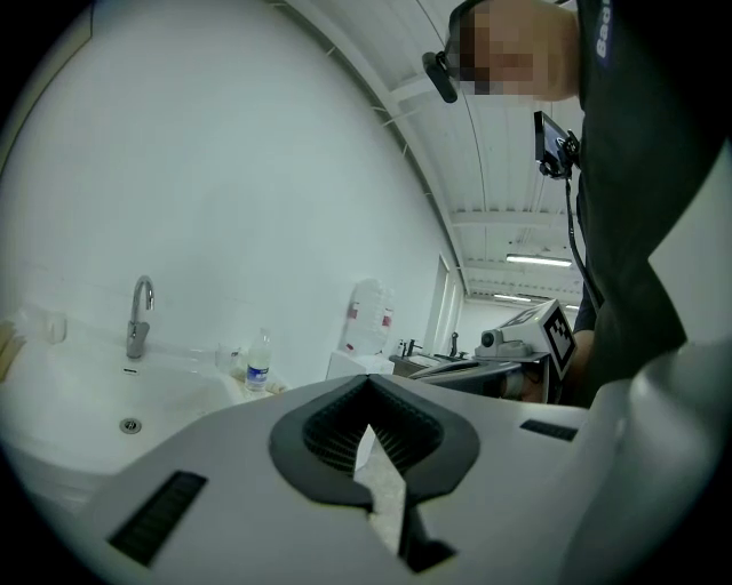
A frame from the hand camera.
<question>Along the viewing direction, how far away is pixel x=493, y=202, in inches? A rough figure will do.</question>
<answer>77 inches</answer>
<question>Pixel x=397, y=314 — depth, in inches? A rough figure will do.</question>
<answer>65 inches</answer>
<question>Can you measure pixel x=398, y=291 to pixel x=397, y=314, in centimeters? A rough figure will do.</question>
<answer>23 centimeters</answer>
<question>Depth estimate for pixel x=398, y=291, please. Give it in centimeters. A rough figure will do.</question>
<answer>163 centimeters</answer>
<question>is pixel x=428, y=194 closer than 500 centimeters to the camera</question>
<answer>Yes</answer>
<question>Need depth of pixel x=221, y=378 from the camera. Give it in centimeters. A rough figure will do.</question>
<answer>44 centimeters</answer>
